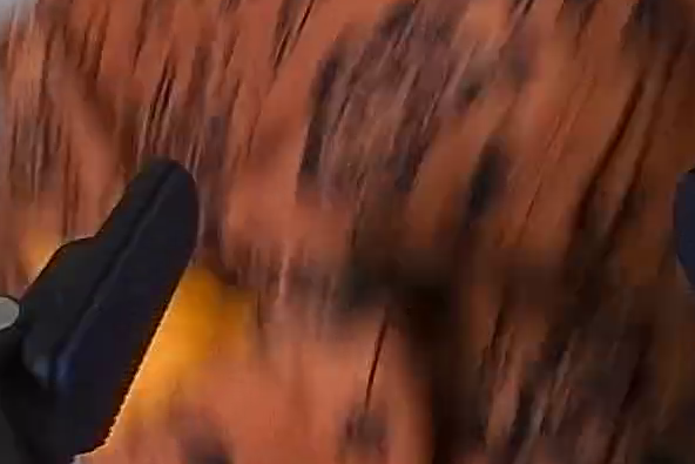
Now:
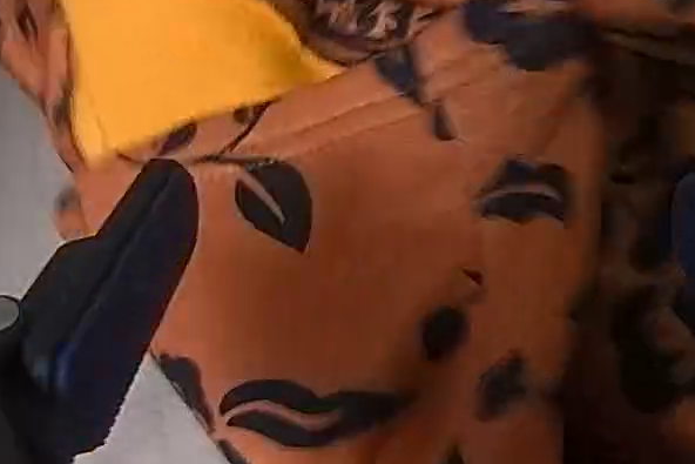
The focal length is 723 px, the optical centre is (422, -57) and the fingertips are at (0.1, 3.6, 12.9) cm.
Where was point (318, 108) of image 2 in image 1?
[226, 362]
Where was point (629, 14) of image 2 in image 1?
[446, 229]
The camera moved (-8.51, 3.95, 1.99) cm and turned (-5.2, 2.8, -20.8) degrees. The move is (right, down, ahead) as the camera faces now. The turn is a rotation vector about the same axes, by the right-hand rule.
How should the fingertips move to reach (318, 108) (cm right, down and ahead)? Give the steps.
In image 1: (226, 362)
Lens distortion: too large to triangulate
Depth by eye ~ 18.0 cm
Right of the camera = (x - centre x) * depth / focal length = (318 - 422) * 18.0 / 723 = -2.6 cm
Down from the camera = (y - centre y) * depth / focal length = (108 - (-57)) * 18.0 / 723 = 4.1 cm
Offset = (right, down, depth) - fingertips = (-2.6, 4.1, 18.0) - (0.1, 3.6, 12.9) = (-2.7, 0.5, 5.1) cm
Is that point where the fingertips would close? no
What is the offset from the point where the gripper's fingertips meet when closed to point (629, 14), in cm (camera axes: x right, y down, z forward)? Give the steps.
In image 1: (446, 229)
Lens distortion: significant, but it mostly cancels in the depth
With the camera's turn undone = (446, 229) rotated by (5.2, -2.8, 20.8) degrees = (323, 142)
Disparity in x = 323 - 629 = -306 px
Pixels from centre = 323 - 422 = -99 px
Depth = (focal length * move right - pixels from centre * move ahead) / disparity = (723 * (-8.51) - (-99) * 1.99) / (-306) = (-6152.73 - (-197.01)) / (-306) = -5955.72 / (-306) = 19.5 cm
Right of the camera ~ 5.8 cm
Down from the camera ~ 2.0 cm
Offset = (right, down, depth) - fingertips = (5.8, 2.0, 19.5) - (0.1, 3.6, 12.9) = (5.7, -1.6, 6.6) cm
Is that point where the fingertips would close? no
